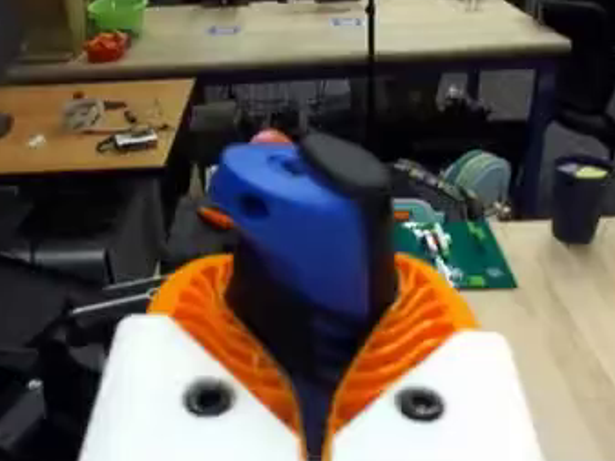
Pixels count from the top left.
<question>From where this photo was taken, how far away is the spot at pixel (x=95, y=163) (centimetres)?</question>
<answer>about 142 centimetres</answer>
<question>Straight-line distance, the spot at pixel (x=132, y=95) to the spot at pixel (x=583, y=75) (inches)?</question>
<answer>about 63 inches</answer>
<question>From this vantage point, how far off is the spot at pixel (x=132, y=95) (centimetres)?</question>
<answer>about 180 centimetres</answer>
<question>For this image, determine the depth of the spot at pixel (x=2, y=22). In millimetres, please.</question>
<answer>about 2115 millimetres</answer>
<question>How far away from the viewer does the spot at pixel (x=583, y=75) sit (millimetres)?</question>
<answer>about 2406 millimetres</answer>
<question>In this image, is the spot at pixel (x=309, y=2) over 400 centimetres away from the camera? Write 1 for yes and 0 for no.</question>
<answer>0</answer>
